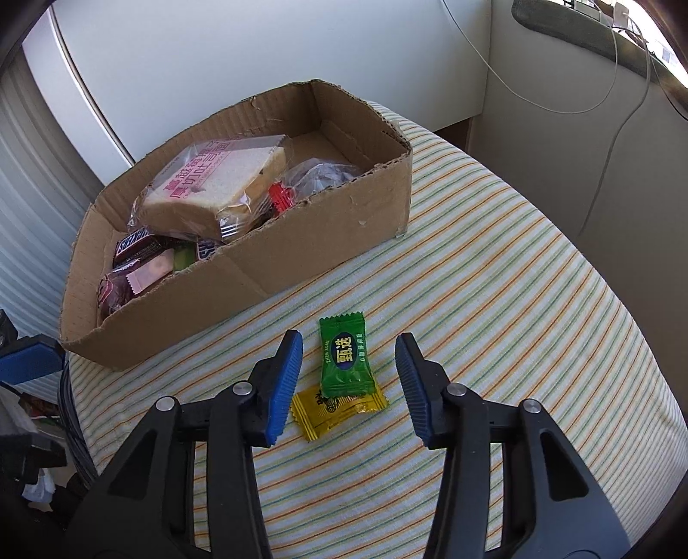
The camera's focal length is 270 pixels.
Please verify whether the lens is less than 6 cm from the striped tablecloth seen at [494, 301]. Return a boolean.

False

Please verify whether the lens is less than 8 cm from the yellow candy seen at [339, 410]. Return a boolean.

False

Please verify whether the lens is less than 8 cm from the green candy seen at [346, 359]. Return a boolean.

False

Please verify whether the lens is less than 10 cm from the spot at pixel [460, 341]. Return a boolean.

False

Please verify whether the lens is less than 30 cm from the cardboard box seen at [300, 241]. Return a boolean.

True

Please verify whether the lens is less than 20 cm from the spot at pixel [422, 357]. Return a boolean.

True

